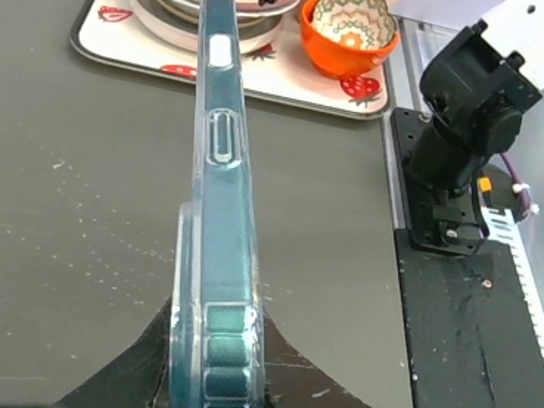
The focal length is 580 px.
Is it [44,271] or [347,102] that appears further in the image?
[347,102]

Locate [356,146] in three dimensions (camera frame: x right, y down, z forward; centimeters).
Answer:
(8.6, -5.9, 61.8)

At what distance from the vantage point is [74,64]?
0.59 meters

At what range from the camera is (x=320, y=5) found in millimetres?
676

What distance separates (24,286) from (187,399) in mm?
371

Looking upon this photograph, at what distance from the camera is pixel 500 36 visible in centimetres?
48.8

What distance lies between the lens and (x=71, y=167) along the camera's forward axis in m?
0.50

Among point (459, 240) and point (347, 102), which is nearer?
point (459, 240)

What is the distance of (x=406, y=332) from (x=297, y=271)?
0.10 metres

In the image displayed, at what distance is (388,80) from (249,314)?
0.68 metres

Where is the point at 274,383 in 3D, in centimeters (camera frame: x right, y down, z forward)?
(0.0, 2.8, 8.8)

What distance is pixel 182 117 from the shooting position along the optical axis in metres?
0.58

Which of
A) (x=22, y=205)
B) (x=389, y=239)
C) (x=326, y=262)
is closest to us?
(x=22, y=205)

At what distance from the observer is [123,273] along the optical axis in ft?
1.44

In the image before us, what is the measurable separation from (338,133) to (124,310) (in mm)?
312

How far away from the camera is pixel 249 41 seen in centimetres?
65.7

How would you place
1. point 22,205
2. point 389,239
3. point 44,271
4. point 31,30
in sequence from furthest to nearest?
point 31,30
point 389,239
point 22,205
point 44,271

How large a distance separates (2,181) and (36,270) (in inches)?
3.79

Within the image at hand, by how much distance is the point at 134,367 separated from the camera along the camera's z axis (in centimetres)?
9.3

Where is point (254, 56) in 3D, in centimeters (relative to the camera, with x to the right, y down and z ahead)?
(-2.2, -16.9, 67.3)

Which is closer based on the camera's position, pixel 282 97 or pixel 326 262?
pixel 326 262

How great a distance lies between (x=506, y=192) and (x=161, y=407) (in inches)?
23.82

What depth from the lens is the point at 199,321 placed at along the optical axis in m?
0.08
